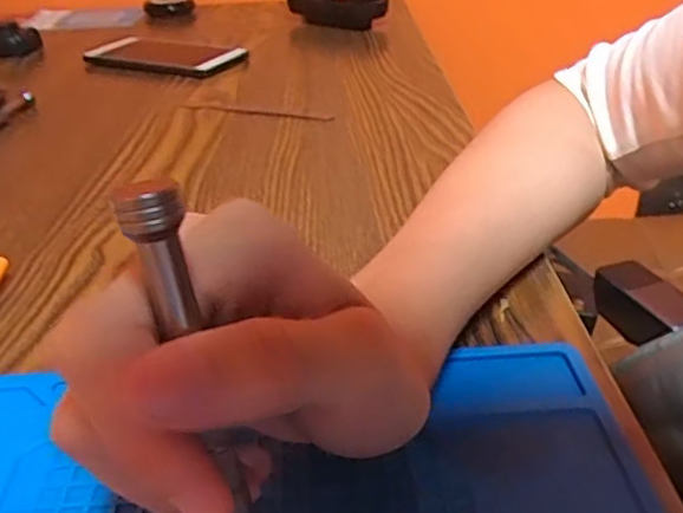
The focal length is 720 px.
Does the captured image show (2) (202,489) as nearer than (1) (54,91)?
Yes

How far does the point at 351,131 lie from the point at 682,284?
60.9 centimetres

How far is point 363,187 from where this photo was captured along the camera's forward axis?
39.6 centimetres

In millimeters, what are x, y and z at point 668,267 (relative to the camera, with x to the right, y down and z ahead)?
(408, 14, 899)

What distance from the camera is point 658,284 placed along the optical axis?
2.500 feet

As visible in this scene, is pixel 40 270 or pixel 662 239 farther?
pixel 662 239

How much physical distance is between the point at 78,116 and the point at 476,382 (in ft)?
1.651

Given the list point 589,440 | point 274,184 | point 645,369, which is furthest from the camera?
point 645,369

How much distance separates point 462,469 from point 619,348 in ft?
2.019

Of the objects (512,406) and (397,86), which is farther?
(397,86)

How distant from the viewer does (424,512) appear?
0.201m

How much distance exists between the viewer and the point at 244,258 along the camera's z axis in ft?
0.476

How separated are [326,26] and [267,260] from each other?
2.152ft

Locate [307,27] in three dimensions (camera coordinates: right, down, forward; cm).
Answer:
(-3.6, -24.2, 76.2)

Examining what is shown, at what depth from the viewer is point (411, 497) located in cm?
20.5

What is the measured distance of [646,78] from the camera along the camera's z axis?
31.9cm

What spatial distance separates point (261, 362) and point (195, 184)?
29.6 centimetres

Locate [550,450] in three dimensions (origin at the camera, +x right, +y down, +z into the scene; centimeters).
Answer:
(6.4, 5.9, 22.0)

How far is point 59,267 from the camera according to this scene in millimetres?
329

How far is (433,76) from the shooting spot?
58.7 cm

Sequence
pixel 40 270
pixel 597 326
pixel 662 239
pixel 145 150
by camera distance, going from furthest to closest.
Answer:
pixel 662 239, pixel 597 326, pixel 145 150, pixel 40 270

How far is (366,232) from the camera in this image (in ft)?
1.157

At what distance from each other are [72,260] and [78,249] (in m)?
0.011
